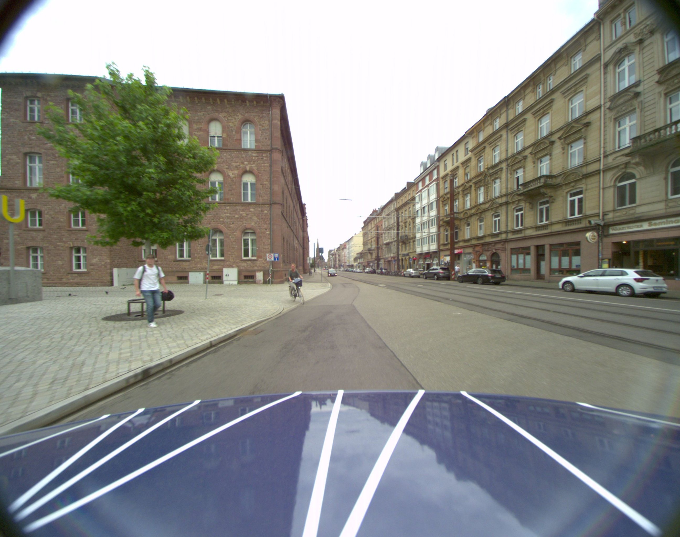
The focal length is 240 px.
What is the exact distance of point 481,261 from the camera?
29.1m

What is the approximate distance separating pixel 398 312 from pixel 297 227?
1588 inches

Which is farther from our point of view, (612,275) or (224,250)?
(224,250)

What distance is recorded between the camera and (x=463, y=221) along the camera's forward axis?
3228 centimetres

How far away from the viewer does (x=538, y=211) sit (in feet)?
70.8

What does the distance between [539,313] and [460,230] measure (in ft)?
91.8

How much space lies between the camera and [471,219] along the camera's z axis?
101 ft

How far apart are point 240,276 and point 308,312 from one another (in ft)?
47.1

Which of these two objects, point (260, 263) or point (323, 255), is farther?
point (323, 255)

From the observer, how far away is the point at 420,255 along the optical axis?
4566 centimetres

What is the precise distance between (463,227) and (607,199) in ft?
52.5

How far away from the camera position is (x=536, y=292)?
14.6 meters

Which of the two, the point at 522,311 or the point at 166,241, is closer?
the point at 166,241

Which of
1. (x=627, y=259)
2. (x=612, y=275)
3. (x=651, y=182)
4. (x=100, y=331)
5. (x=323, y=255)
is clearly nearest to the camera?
(x=100, y=331)

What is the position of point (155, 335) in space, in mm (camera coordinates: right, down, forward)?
(-4545, 1564, 5844)

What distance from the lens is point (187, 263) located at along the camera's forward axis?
20772mm

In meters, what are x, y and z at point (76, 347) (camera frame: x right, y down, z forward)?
(-5.53, 1.60, 4.98)

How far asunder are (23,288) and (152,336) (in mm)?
10166

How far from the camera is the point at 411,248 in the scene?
1969 inches

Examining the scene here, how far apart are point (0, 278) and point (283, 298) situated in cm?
1099

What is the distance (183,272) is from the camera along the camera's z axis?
67.7 feet

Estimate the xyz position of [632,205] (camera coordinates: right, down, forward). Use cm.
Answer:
(1860, -416, 1525)

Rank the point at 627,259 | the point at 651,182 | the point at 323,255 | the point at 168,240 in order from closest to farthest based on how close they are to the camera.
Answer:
the point at 168,240 → the point at 651,182 → the point at 627,259 → the point at 323,255
